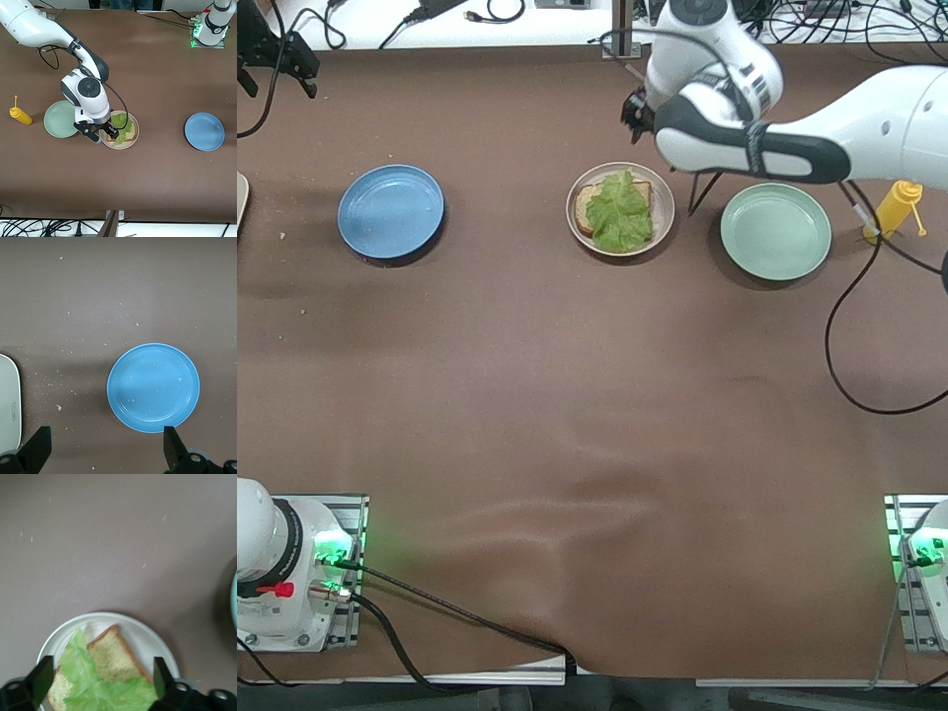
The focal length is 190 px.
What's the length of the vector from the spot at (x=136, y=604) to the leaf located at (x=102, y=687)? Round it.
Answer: Roughly 5 inches
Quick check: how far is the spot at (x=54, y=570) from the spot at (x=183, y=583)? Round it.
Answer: Roughly 7 inches
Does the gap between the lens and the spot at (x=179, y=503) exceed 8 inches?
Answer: Yes
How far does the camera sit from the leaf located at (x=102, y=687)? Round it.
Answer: Roughly 9 inches
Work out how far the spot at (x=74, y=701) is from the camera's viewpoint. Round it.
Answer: Roughly 9 inches
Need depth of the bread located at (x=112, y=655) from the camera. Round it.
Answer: Roughly 10 inches
